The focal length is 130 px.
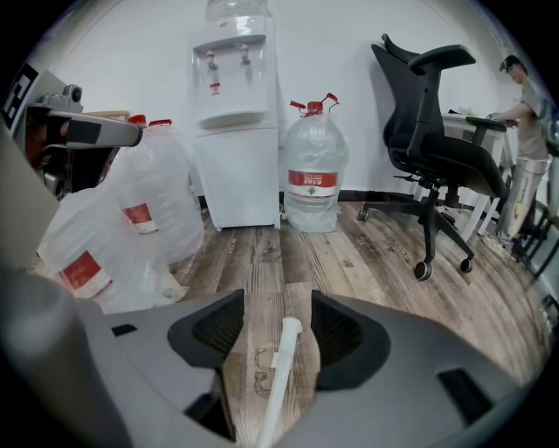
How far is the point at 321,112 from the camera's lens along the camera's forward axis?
391 millimetres

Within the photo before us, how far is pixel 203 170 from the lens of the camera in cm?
41.1

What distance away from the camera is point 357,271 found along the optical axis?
37.3 centimetres

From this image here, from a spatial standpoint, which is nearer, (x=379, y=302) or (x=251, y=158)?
(x=379, y=302)

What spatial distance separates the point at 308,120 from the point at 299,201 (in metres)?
0.31

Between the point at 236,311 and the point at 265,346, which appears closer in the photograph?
the point at 236,311

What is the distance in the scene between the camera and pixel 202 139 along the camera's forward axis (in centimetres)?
35.1

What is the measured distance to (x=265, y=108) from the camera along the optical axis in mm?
325

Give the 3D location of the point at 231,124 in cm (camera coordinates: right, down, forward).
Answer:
(-14.6, -31.5, 33.4)

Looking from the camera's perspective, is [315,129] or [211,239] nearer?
[315,129]

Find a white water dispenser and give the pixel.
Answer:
(233, 123)

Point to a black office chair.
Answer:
(433, 131)

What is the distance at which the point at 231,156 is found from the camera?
1.296 feet

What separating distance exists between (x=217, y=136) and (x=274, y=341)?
0.58m

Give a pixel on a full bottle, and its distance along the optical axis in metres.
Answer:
(314,175), 0.445 metres

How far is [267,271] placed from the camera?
393 mm

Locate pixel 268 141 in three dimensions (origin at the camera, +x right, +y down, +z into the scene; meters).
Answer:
(-0.032, -0.276, 0.380)

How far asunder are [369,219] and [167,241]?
2.957 feet

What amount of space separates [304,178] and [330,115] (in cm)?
26.1

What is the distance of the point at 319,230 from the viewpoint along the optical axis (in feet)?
1.78
